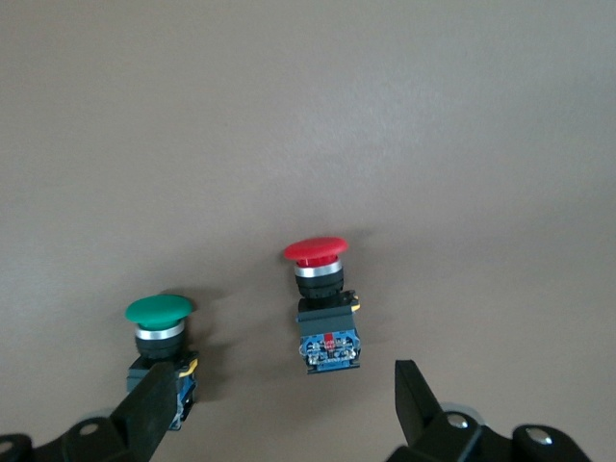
State the distance between the gripper fingertips and the green-capped button at pixel (157, 312).
Options: 26.2 cm | 10.7 cm | 16.7 cm | 40.9 cm
Answer: 10.7 cm
Is the gripper to the left of the red button at pixel (315, 252) in the image?
Options: Yes | No
Answer: Yes
In the approach direction, what's the distance between the fingertips and the red button at pixel (315, 252)?
Options: 6.3 cm | 1.7 cm | 3.3 cm | 12.1 cm
Answer: 6.3 cm
